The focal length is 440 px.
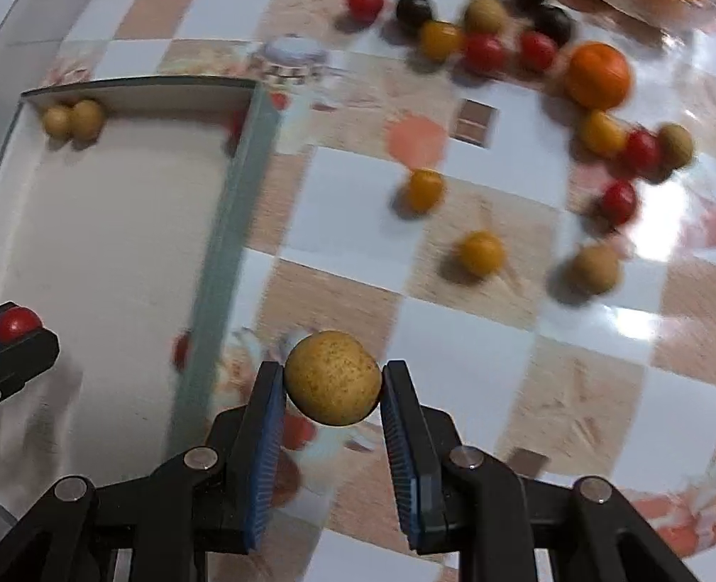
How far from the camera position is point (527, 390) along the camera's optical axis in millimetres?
193

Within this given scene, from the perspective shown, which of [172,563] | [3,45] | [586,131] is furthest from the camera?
[3,45]

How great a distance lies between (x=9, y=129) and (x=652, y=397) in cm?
44.2

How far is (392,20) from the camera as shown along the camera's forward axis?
0.225 metres

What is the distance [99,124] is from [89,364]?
156 mm

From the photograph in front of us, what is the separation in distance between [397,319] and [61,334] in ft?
0.679

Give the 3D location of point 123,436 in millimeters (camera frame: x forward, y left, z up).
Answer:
(216, 132, -85)

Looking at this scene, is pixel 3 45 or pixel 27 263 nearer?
pixel 27 263

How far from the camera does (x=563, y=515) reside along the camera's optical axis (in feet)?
0.214

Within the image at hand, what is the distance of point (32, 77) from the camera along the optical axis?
40.15 inches

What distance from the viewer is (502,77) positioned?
0.694ft

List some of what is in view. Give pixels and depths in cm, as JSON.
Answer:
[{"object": "tan round fruit", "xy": [333, 378], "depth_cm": 11.1}, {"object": "large orange", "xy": [597, 74], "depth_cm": 17.4}, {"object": "checkered worktop", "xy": [484, 336], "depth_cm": 20.0}]

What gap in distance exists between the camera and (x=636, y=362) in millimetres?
185

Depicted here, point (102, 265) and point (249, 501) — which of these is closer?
point (249, 501)

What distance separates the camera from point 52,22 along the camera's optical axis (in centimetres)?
104.2

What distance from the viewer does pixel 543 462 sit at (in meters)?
0.188

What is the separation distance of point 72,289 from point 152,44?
0.182 metres

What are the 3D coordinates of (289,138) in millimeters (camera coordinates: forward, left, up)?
(227, 37, 83)
